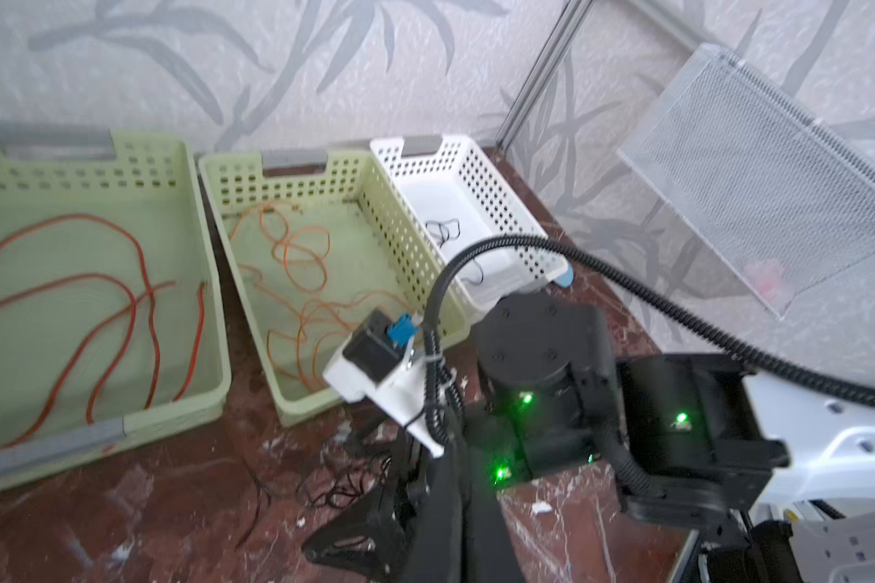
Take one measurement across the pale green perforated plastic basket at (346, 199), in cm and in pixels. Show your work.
Actual span ≈ 22.3 cm
Edge pixels: (239, 293), (423, 233)
Span in pixels = √((423 - 239)² + (293 - 233)²) = 194 px
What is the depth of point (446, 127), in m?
0.773
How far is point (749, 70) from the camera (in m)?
0.531
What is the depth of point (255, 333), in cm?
31.8
